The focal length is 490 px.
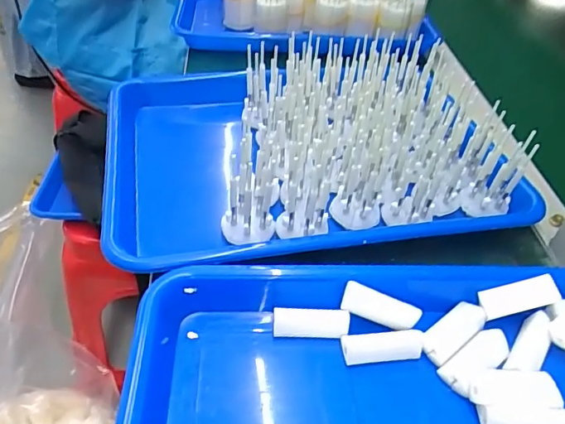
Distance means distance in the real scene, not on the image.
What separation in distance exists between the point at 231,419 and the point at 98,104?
3.004 ft

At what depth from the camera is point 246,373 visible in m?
0.278

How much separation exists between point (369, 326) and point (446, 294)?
0.062m

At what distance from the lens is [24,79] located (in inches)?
71.53

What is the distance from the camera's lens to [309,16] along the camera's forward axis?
596mm

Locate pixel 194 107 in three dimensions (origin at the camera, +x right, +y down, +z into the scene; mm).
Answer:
(-89, -106, 492)

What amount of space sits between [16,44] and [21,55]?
41mm

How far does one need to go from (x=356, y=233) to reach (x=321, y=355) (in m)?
0.089

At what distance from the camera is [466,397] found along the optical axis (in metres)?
0.272

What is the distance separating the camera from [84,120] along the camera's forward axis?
865 mm

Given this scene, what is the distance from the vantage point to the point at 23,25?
0.972m

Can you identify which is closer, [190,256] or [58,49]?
[190,256]

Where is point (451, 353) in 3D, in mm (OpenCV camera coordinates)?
(101, 84, 290)

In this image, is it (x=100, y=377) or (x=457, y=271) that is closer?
(x=457, y=271)

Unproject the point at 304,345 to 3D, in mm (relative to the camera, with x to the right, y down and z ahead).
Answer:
(13, 81, 295)

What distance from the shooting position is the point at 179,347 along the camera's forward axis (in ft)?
0.951

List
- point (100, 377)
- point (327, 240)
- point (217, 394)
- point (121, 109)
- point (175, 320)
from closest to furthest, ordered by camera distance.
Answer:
point (217, 394) < point (175, 320) < point (327, 240) < point (121, 109) < point (100, 377)

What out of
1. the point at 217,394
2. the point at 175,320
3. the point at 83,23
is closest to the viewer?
the point at 217,394

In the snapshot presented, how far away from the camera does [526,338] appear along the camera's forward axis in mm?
297

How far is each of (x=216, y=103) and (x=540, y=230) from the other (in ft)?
1.049

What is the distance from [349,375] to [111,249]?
16.5 centimetres

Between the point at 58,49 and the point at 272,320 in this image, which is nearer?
the point at 272,320

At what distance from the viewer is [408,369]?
0.286 m
